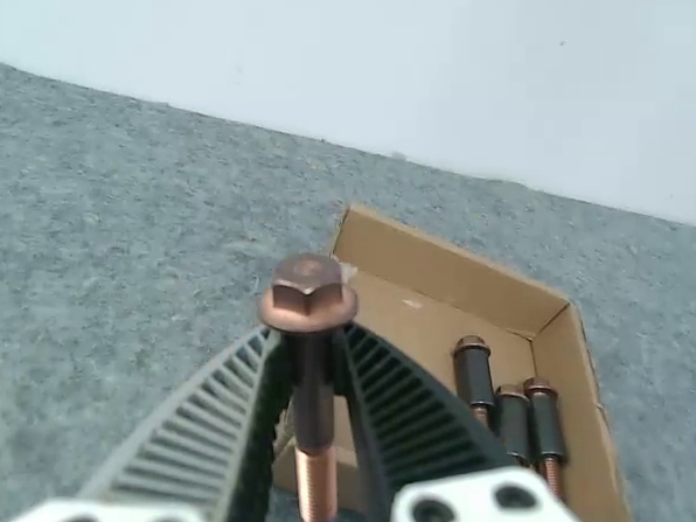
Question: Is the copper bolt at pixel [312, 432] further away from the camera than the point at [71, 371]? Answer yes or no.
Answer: no

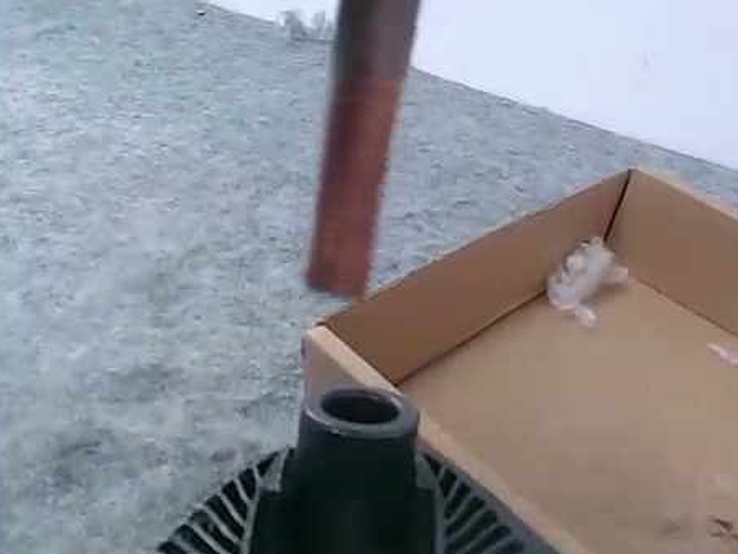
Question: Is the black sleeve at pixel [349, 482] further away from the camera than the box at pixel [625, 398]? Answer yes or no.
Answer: no

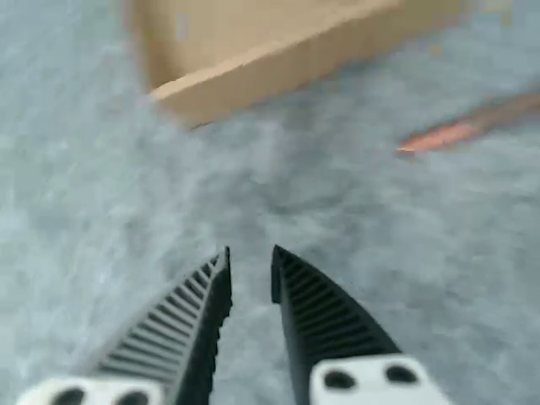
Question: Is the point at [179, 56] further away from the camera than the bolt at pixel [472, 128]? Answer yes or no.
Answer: yes

